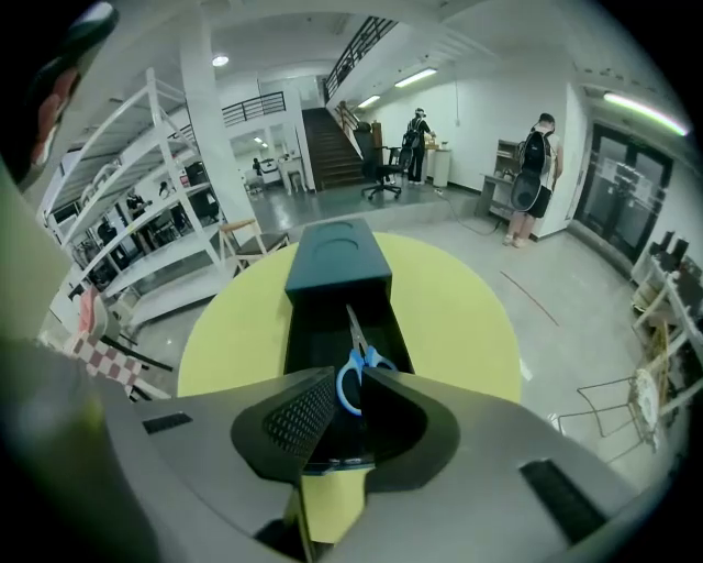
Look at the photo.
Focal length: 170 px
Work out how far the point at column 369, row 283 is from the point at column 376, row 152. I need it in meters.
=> Best guess: 2.330 meters.
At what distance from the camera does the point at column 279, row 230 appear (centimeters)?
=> 162.6 centimeters.
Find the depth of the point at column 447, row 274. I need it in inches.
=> Around 11.1 inches.
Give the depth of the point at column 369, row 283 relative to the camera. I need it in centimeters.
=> It's 20.8 centimeters away.
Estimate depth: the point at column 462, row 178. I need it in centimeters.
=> Roughly 228.7 centimeters from the viewpoint.
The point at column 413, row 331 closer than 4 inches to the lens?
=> No.
